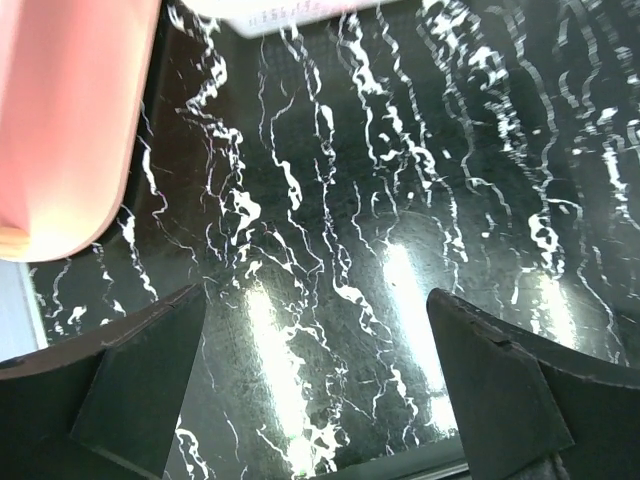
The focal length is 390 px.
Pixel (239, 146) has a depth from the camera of 16.2 inches.
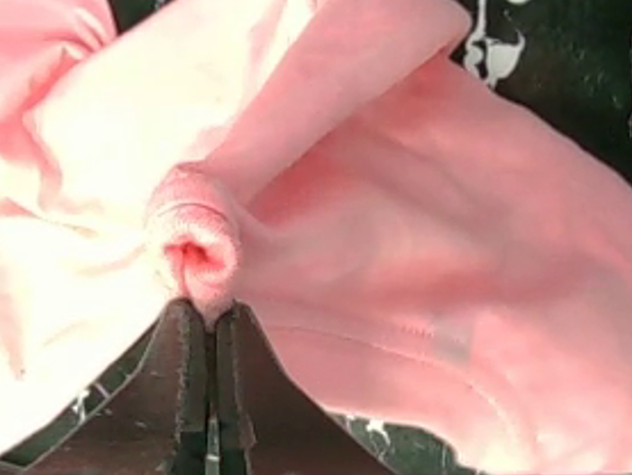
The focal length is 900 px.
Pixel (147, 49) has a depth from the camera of 16.0 inches.
